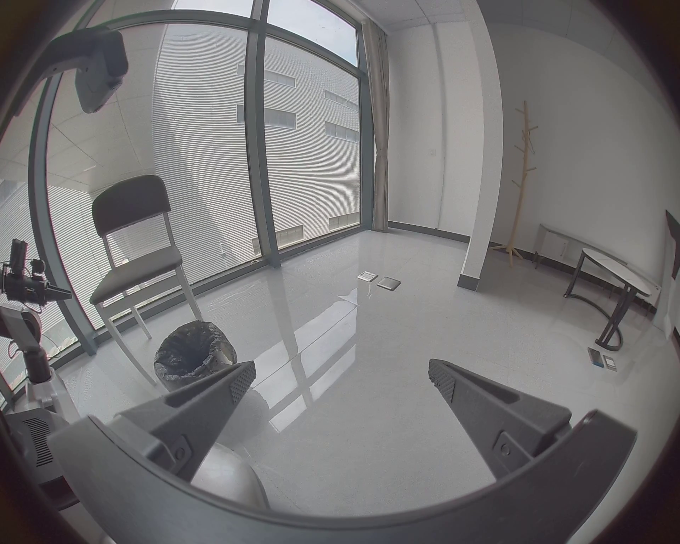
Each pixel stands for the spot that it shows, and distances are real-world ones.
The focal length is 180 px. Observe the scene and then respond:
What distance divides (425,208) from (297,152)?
167.9 cm

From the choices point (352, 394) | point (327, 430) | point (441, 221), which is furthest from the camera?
point (441, 221)

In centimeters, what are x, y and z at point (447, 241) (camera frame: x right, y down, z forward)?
(131.4, -37.6, 202.0)

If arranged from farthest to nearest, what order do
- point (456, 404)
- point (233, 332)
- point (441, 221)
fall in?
point (441, 221) → point (233, 332) → point (456, 404)

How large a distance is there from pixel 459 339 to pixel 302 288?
938mm

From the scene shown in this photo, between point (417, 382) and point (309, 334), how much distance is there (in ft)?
1.638

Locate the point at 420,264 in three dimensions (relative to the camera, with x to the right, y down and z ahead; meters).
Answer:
(0.683, -0.070, 1.469)

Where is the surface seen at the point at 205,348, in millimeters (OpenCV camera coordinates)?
(-443, 252, 497)

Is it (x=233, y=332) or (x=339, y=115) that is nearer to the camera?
(x=233, y=332)

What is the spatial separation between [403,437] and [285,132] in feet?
6.583

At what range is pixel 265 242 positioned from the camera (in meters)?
1.394

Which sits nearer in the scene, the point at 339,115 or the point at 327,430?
the point at 327,430

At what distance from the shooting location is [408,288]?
114.8cm

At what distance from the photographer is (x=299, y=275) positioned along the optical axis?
52.31 inches

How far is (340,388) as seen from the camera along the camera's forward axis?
0.576m

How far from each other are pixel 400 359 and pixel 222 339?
646mm

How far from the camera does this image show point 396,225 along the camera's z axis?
8.205 feet

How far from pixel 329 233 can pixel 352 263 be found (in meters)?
0.714

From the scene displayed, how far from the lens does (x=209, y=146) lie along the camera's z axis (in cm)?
92.9

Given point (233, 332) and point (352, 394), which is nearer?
point (352, 394)

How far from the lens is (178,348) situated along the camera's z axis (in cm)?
46.9

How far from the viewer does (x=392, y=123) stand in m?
1.928

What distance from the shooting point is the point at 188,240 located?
102.5cm
